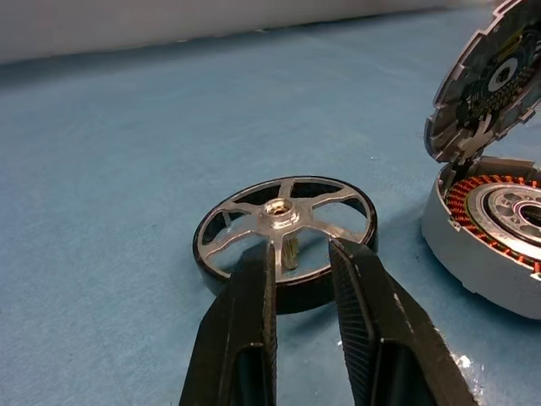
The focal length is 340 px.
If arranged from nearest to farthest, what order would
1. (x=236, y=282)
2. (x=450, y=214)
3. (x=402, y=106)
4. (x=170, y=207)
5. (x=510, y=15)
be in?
1. (x=236, y=282)
2. (x=510, y=15)
3. (x=450, y=214)
4. (x=170, y=207)
5. (x=402, y=106)

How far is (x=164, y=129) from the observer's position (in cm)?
27.1

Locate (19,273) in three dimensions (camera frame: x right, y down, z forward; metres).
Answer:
(-0.121, 0.031, 0.159)

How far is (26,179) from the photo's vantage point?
0.709 ft

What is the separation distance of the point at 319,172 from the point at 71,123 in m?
0.215

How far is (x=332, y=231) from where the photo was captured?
0.142m

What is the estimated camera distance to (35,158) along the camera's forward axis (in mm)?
236

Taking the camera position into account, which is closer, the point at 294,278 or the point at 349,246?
the point at 349,246

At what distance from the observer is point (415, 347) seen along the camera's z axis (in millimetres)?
60

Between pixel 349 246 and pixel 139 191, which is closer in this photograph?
pixel 349 246

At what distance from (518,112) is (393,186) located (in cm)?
7.7

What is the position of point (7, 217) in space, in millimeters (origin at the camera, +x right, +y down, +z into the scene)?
(-150, 4, 187)

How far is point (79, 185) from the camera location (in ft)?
0.703

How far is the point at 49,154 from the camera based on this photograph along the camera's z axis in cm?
24.1

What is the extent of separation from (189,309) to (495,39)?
16.4 cm

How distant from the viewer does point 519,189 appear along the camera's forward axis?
6.56 inches

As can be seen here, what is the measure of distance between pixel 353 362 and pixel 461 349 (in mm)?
85
